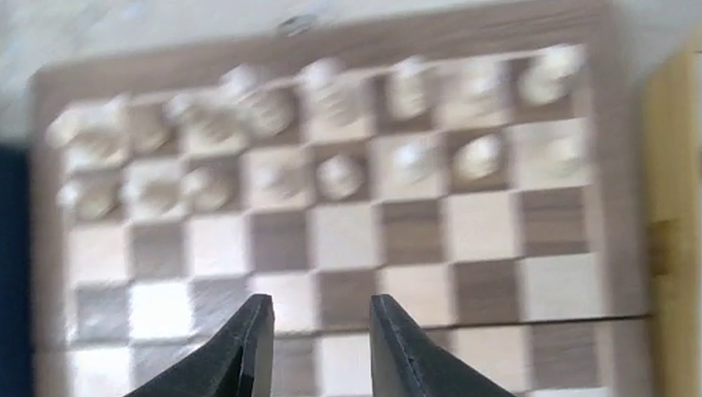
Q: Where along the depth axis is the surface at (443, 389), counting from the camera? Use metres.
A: Somewhere near 0.085 metres.
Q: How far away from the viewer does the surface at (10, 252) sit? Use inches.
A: Around 11.1 inches.
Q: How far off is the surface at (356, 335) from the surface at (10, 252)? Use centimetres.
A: approx 17.3 centimetres
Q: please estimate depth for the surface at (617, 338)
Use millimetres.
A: Its depth is about 252 millimetres.
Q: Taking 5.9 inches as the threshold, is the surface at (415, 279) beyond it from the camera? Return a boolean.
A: true
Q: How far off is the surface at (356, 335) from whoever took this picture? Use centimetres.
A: 26.7 centimetres, roughly.
